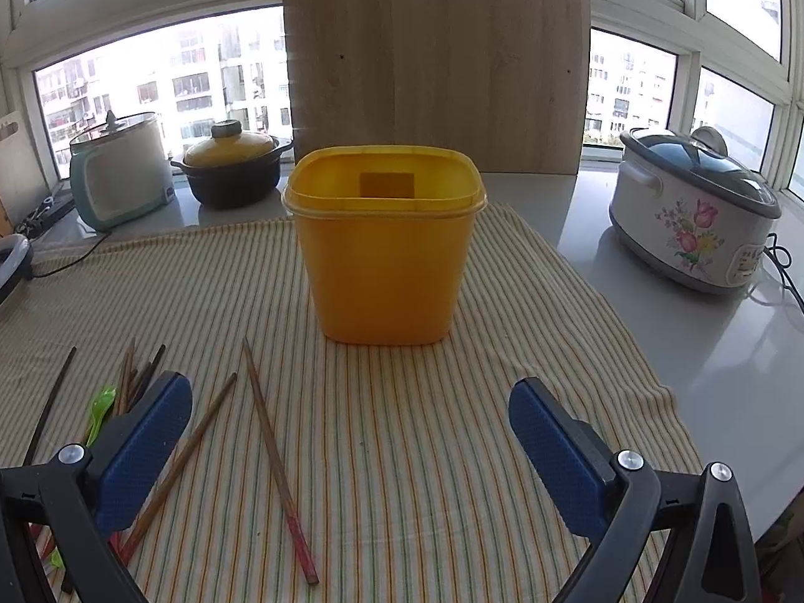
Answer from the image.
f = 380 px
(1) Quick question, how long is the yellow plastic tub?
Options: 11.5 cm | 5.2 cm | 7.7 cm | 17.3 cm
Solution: 17.3 cm
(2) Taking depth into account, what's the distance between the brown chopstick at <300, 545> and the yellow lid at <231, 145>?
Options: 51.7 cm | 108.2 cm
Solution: 51.7 cm
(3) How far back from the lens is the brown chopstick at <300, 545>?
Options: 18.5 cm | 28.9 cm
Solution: 18.5 cm
